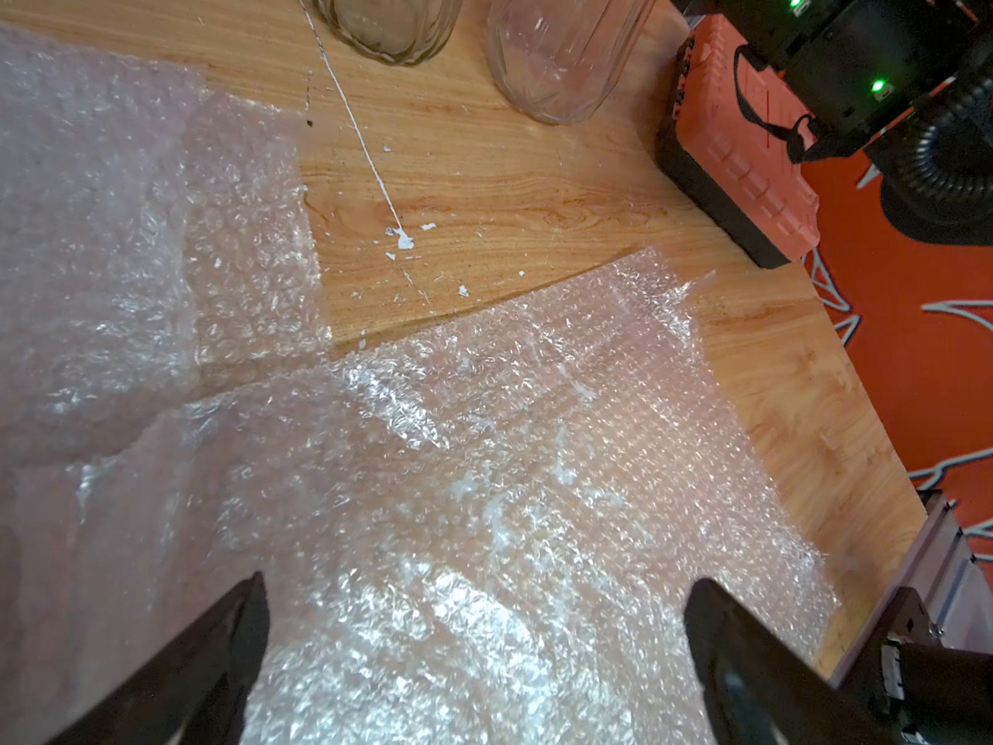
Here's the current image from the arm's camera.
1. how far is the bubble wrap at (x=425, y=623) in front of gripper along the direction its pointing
5.3 cm.
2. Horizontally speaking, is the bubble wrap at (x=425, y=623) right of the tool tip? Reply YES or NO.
NO.
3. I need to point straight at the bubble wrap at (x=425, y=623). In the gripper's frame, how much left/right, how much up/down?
2.4 cm to the left and 8.9 cm down.
